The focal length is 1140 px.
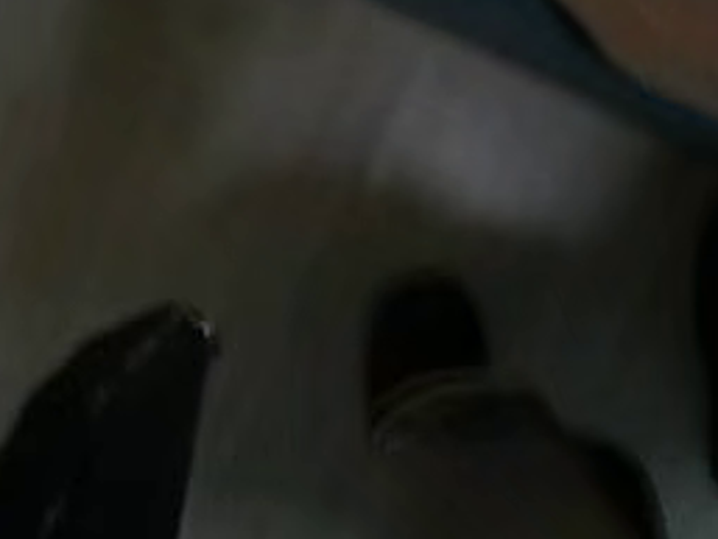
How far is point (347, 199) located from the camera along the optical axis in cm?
63.8

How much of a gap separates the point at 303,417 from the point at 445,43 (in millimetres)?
227

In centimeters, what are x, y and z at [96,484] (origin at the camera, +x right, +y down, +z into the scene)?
(-1.9, 1.5, 8.4)

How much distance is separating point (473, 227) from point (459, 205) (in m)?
0.015

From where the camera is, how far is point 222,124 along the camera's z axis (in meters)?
0.627

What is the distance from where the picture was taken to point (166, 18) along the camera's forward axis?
625mm

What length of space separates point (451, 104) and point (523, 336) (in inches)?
5.43

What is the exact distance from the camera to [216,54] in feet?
2.051

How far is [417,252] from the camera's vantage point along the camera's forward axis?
25.31 inches

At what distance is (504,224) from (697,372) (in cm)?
14.7

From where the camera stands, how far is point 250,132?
0.628 m

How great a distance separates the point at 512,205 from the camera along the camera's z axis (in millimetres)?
639

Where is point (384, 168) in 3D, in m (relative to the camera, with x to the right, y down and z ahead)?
(0.015, -0.056, 0.634)

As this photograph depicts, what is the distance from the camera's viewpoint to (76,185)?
64.3 cm

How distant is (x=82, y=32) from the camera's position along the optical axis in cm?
62.7

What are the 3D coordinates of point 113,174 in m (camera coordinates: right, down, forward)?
(-0.134, -0.053, 0.642)
